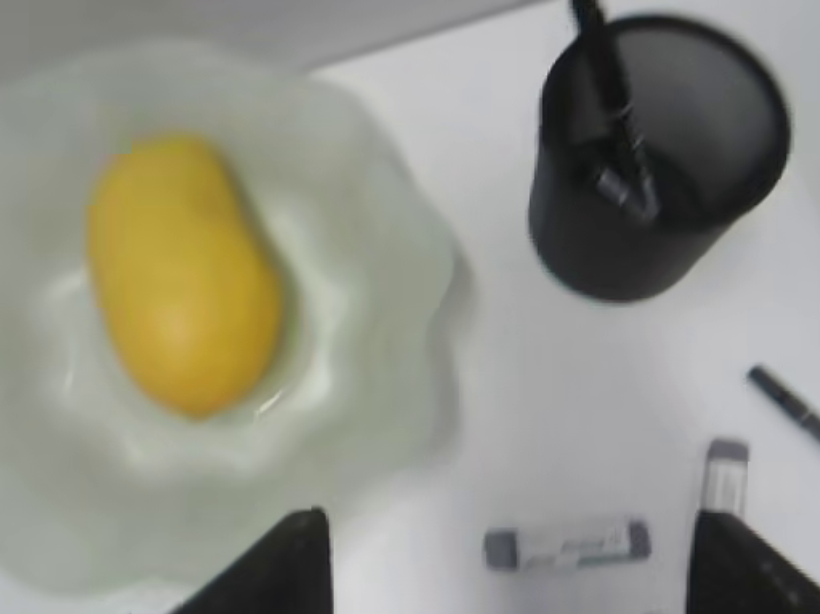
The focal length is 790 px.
Quick question, how long is the small grey-and-white rectangular eraser (inches)?
2.6 inches
Can you estimate how wide the small grey-and-white rectangular eraser actually is (inches)?
0.7 inches
